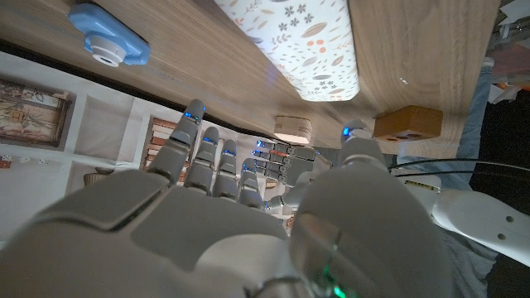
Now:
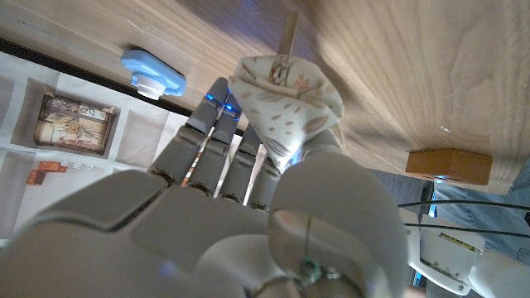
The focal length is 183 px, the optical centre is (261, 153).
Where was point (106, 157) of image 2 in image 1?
[62, 149]
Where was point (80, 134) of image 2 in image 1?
[26, 123]
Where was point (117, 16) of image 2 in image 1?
out of view
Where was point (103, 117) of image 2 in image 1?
[55, 104]
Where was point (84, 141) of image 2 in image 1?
[33, 132]
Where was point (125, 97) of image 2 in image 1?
[82, 81]
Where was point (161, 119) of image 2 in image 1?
[125, 106]
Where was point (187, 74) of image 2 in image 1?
[150, 38]
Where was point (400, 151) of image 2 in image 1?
[368, 119]
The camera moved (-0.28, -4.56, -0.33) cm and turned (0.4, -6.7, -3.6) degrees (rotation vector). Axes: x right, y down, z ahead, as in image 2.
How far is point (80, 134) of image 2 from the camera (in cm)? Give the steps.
Same point in image 1: (26, 123)
Lens distortion: small
With the camera's turn undone = (26, 123) rotated by (-0.4, 6.7, 3.6) degrees = (78, 116)
Shift in y = 116 - 134 = -18 px
Pixels from centre = 116 - 153 = -37 px
Depth = (focal length * move down - pixels from centre * move ahead) / shift = (183 * (-4.56) - (-37) * (-0.33)) / (-18) = (-834.48 - 12.21) / (-18) = -846.69 / (-18) = 47.0 cm
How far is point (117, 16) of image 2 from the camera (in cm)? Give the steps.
Same point in image 1: out of view, so can't triangulate
Estimated depth ≈ 18.0 cm
